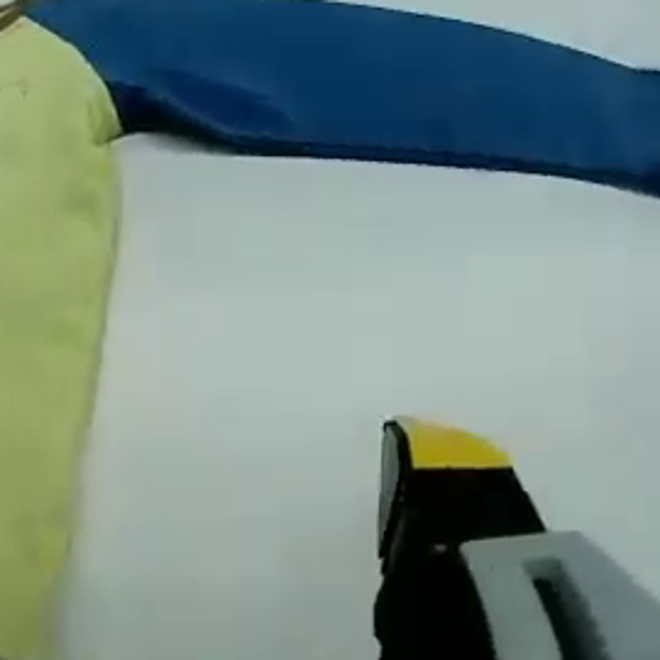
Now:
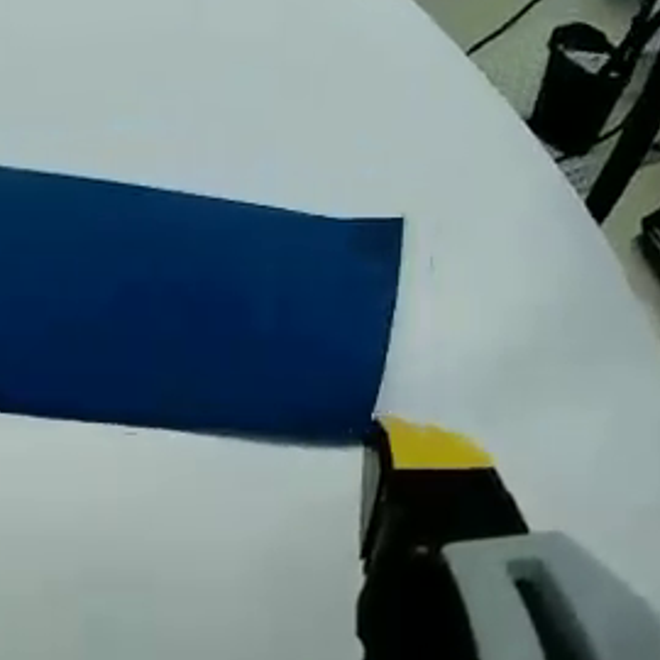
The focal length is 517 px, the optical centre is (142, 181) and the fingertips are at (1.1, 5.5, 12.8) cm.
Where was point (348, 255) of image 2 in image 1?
[640, 91]
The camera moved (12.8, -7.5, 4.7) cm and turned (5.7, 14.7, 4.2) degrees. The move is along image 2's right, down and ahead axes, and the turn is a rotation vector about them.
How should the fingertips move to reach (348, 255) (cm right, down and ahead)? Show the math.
Same point in image 1: (640, 91)
Lens distortion: too large to triangulate
Depth by eye: about 18.2 cm
Right of the camera: about 7.7 cm
Down from the camera: about 2.8 cm
From the fingertips = (right, down, depth) - fingertips = (7.7, 2.8, 18.2) - (1.1, 5.5, 12.8) = (6.6, -2.7, 5.4) cm
Between the fingers? no
